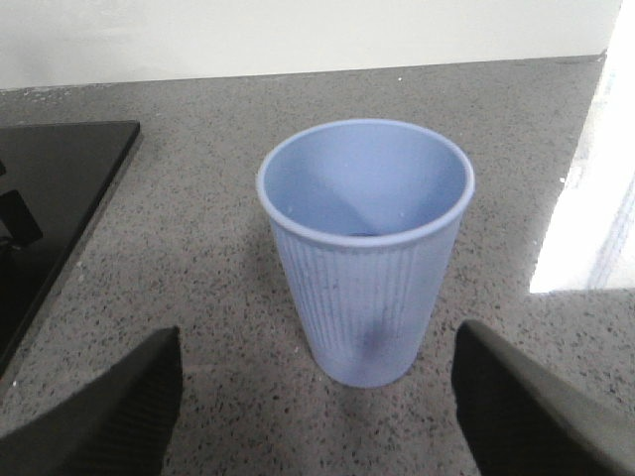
Measured from the camera, the pale blue ribbed paper cup is 24 centimeters away.
Width-wise, the pale blue ribbed paper cup comes in at 7 centimeters.
In the real world, the longest dimension of the pale blue ribbed paper cup is about 11 centimeters.
